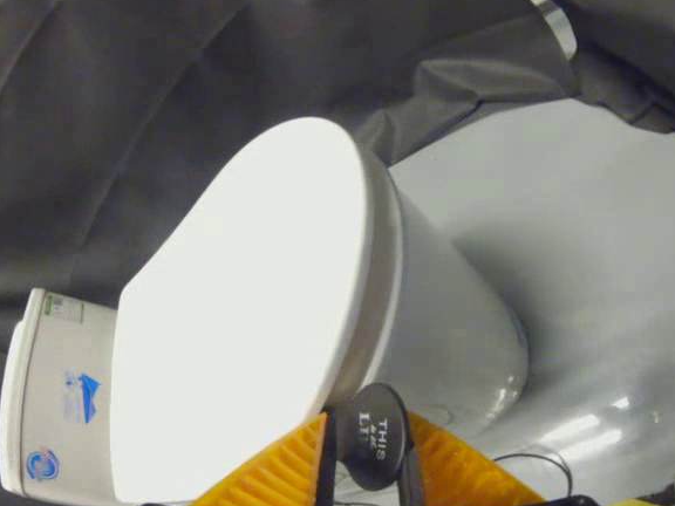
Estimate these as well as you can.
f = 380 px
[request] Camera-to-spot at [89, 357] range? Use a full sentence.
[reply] From the lens, the spot at [89, 357] is about 45.3 centimetres away.
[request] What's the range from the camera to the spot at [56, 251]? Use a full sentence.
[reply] The z-distance from the camera to the spot at [56, 251] is 90.6 centimetres.
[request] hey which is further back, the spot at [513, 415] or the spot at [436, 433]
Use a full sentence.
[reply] Ranking the spot at [513, 415] and the spot at [436, 433] by depth, the farther comes out as the spot at [513, 415].
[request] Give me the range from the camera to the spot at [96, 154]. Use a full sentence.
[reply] From the lens, the spot at [96, 154] is about 75.3 centimetres away.
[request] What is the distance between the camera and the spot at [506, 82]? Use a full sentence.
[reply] From where the picture was taken, the spot at [506, 82] is about 64.2 centimetres away.
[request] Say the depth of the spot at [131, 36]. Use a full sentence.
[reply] In camera coordinates, the spot at [131, 36] has a depth of 56.7 centimetres.
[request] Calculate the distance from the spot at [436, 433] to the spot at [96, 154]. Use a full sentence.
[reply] The actual distance between the spot at [436, 433] and the spot at [96, 154] is close to 96.1 centimetres.
